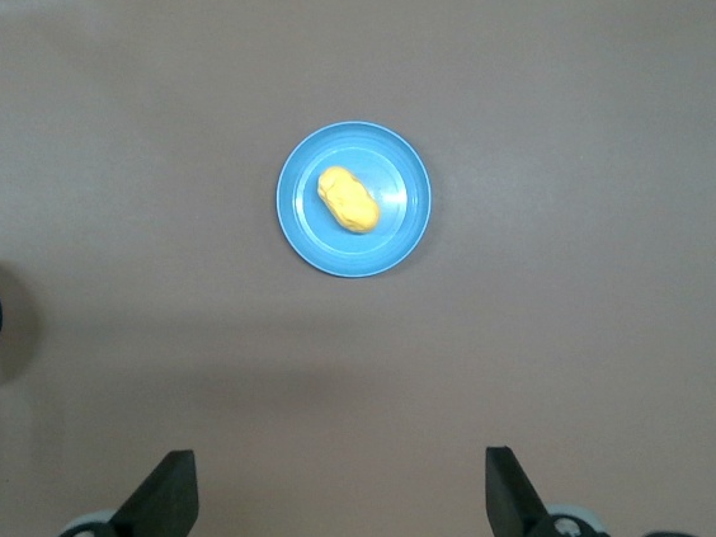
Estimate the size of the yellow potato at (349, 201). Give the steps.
Actual span ≈ 9.1 cm
Opposite edges: (326, 171), (371, 230)
Apparent span = sqrt((371 - 326)^2 + (230 - 171)^2) = 74 px
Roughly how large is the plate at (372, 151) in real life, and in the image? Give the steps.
Actual span ≈ 19.8 cm
Opposite edges: (354, 122), (354, 277)
Apparent span = 277 - 122 = 155 px
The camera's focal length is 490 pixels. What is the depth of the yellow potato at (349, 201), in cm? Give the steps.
Distance = focal length * actual span / apparent span = 490 * 9.1 / 74 = 60.3 cm
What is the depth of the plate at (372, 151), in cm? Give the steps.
Distance = focal length * actual span / apparent span = 490 * 19.8 / 155 = 62.6 cm
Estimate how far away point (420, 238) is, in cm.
62.9
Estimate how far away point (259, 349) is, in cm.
66.6
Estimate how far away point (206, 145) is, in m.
0.647
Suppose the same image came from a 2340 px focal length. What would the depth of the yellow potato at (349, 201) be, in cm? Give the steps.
Distance = focal length * actual span / apparent span = 2340 * 9.1 / 74 = 287.8 cm
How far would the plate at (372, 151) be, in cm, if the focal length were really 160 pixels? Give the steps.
Distance = focal length * actual span / apparent span = 160 * 19.8 / 155 = 20.4 cm
